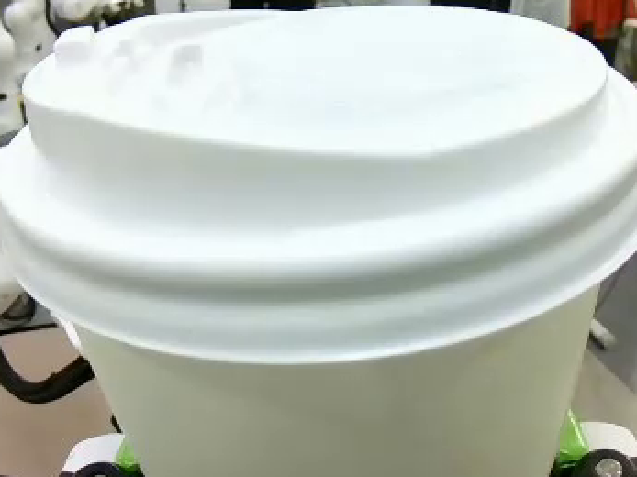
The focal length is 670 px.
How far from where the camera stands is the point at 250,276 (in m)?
0.061

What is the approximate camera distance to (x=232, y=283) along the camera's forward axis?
0.204ft

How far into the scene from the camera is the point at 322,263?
6.0 cm

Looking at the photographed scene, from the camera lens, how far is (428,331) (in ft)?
0.204

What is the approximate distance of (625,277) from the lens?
109.46 inches

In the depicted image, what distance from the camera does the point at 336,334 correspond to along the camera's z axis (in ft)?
0.204

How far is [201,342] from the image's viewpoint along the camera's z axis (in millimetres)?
64

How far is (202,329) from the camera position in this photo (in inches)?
2.52

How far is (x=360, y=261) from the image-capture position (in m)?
0.060
